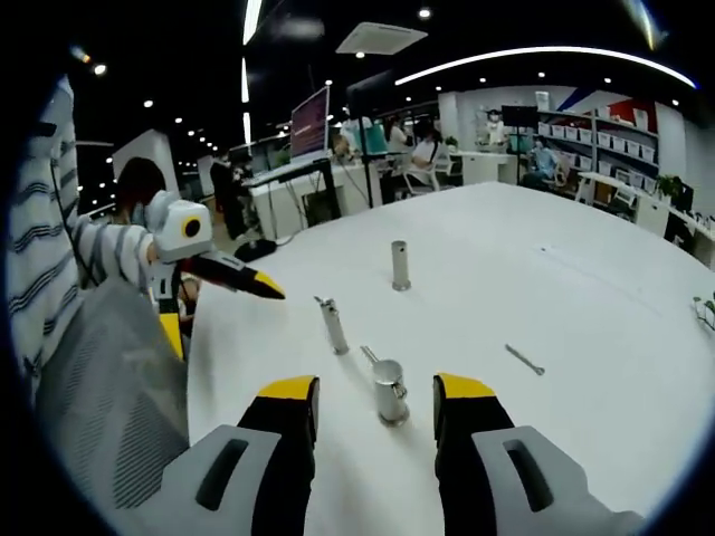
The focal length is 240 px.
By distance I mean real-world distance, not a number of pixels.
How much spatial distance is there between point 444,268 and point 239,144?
19.237 ft

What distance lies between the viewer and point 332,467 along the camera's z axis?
0.424ft

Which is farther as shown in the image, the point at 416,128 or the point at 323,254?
the point at 416,128

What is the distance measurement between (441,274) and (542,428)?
0.826ft

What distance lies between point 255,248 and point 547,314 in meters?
0.558

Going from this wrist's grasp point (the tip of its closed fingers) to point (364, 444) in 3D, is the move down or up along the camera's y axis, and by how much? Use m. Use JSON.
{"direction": "down", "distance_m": 0.069}

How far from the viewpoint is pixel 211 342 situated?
26.2cm

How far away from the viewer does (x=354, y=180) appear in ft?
6.630

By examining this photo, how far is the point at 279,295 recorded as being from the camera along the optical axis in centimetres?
28.4

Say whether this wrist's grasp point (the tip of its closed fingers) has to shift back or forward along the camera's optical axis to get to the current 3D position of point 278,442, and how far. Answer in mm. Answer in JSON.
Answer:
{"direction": "back", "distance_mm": 70}

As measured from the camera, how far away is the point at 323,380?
0.674 ft

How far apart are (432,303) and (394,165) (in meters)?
2.379

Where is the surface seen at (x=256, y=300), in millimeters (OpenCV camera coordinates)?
(-176, 45, 340)

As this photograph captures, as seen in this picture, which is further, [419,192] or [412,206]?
[419,192]

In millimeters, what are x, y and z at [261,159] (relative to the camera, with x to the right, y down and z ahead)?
(-2463, -2607, 4607)

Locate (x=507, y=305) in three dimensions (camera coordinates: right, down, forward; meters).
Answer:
(0.170, 0.040, 0.254)

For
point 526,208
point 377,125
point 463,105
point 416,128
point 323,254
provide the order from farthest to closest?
1. point 463,105
2. point 416,128
3. point 377,125
4. point 526,208
5. point 323,254

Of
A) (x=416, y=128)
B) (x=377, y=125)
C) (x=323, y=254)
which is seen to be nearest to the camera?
(x=323, y=254)

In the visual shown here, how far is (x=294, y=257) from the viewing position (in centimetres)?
46.2

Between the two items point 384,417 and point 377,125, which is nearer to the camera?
point 384,417

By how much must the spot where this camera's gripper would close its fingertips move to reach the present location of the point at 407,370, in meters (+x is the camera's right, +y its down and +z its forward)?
(0.031, 0.029, 0.079)

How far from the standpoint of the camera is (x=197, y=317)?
0.316m

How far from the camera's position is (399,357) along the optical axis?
0.218m

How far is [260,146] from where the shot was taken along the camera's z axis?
14.777ft

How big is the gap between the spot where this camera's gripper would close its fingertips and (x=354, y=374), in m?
0.091

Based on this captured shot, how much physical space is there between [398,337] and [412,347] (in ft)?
0.071

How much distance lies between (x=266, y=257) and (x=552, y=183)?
14.967 feet
